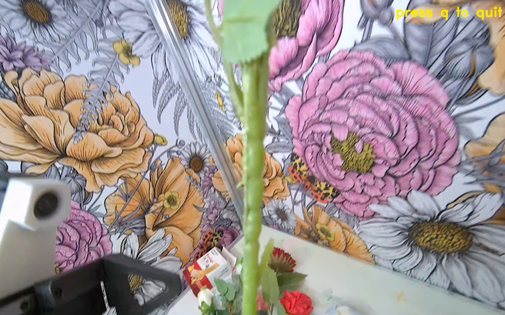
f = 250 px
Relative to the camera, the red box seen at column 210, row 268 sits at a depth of 0.71m.
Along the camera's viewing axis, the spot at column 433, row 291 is 0.51m out.
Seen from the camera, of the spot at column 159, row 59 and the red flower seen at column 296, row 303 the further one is the spot at column 159, row 59.
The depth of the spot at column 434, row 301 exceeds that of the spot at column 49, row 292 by 0.32m.
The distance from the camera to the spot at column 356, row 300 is 0.55m.
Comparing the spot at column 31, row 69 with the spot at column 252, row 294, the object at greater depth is the spot at column 31, row 69.
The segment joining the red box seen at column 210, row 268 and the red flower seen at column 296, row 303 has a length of 0.29m.
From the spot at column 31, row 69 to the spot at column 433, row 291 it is 0.97m.
